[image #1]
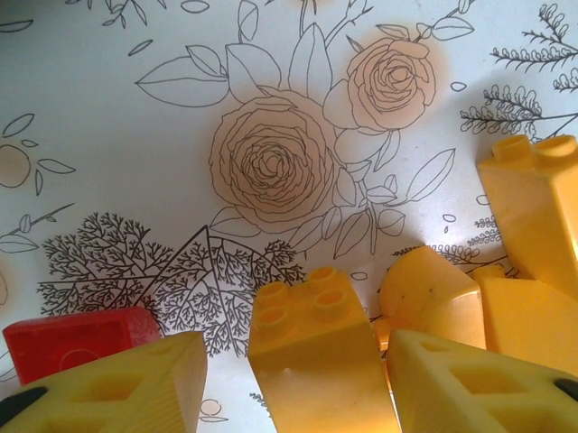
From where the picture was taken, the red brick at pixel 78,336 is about 9.2 centimeters away.
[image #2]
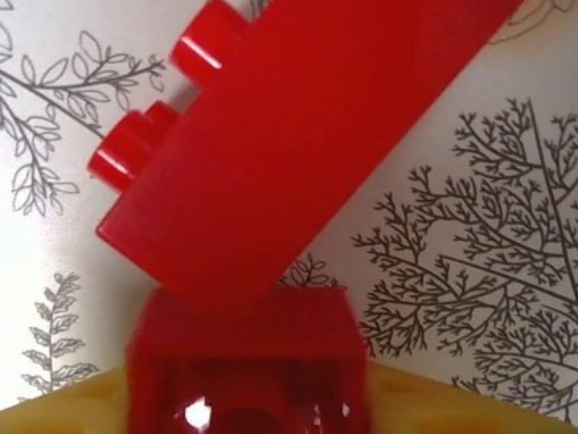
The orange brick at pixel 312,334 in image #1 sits 8.6 centimeters from the camera.
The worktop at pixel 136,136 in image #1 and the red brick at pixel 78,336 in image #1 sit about 5.7 centimeters from each other.
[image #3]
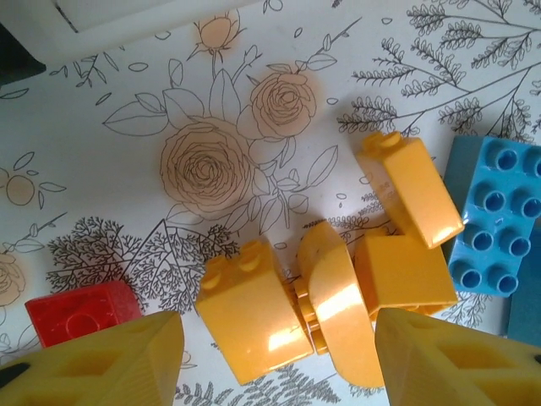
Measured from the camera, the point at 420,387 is 6.7 centimeters away.
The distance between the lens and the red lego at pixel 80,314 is 12.5 centimeters.
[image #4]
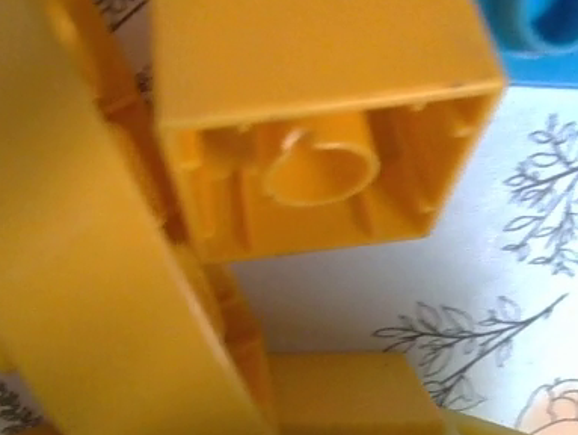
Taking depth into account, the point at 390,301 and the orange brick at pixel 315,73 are 4.9 centimeters apart.
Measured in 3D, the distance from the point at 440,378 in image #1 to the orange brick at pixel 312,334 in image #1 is 3.1 centimeters.
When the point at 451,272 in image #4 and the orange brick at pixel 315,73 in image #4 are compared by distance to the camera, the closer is the orange brick at pixel 315,73 in image #4.
